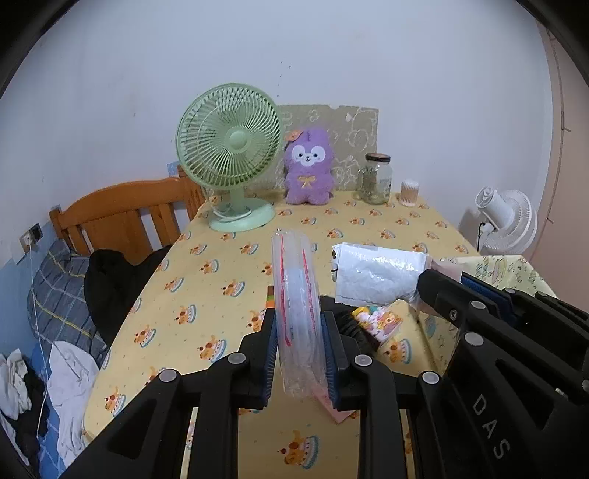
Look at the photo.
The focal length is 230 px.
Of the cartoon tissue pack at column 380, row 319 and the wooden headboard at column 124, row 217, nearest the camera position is the cartoon tissue pack.
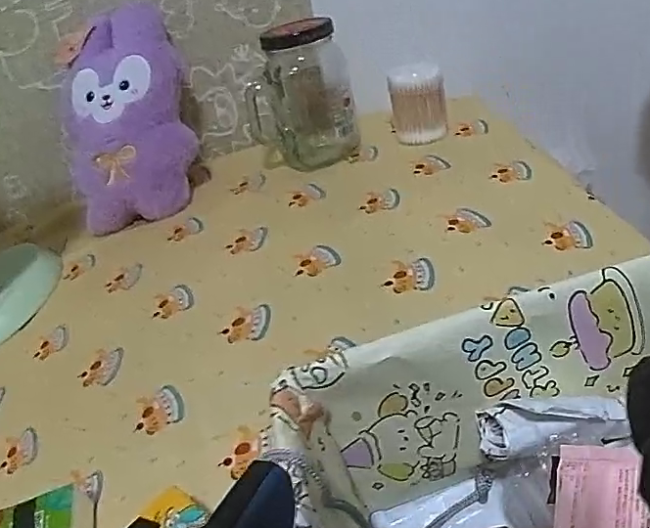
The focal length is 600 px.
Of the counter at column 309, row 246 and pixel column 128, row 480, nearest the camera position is pixel column 128, row 480.
